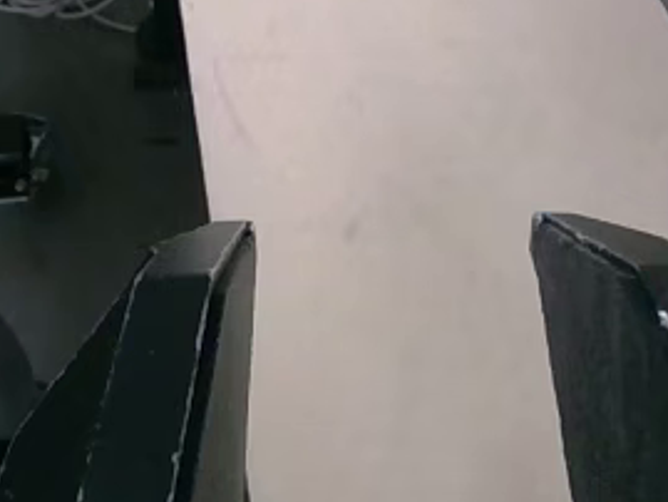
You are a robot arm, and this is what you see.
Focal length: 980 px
Question: Measure how far the spot at pixel <326, 172> and the spot at pixel <264, 95> are from each other. (Unit: mm)
Answer: 23

Question: Give me the range from the camera to the spot at pixel <468, 401>. (Unit: mm)
Answer: 185

Question: From where this photo was taken, how far away is the spot at pixel <430, 331>, in mm?
Answer: 191

Question: What's the camera depth reading for the spot at pixel <326, 172>, in mm?
Answer: 203

Question: I want to know how far the spot at pixel <306, 53> is from the camera. (Unit: mm)
Answer: 216

Question: 80 millimetres — is the spot at pixel <264, 95> closer than that to the camera?
Answer: No.

Question: What's the depth to the spot at pixel <194, 68>, in mm?
Answer: 210

